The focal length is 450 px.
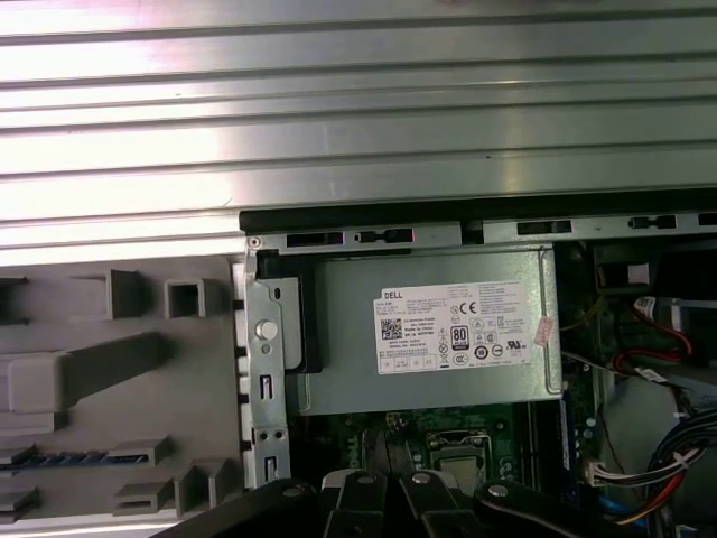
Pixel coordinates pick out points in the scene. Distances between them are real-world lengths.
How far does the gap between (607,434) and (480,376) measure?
222 mm

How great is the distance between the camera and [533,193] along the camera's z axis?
0.383 meters

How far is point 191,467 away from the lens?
1.153 feet

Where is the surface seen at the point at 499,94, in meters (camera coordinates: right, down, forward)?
(0.124, -0.157, 0.385)

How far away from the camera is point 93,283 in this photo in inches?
14.47

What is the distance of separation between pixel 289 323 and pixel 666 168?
1.210 ft

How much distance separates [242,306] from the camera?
37.7 centimetres

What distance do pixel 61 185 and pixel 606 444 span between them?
51.0 centimetres

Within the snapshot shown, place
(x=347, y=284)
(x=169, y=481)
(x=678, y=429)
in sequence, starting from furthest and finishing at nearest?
(x=169, y=481)
(x=678, y=429)
(x=347, y=284)

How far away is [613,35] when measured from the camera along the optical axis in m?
0.387

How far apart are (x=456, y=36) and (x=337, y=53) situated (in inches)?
4.14

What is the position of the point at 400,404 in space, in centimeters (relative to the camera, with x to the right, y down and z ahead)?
(2.2, 6.4, 22.1)

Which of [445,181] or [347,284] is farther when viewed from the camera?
[445,181]

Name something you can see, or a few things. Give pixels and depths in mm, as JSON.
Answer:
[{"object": "grey fixture", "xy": [102, 371], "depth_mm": 279}]

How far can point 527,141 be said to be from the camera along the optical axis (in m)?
0.384

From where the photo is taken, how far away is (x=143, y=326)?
1.210 feet

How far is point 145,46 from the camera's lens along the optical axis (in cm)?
38.1

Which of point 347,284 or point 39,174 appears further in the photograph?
point 39,174
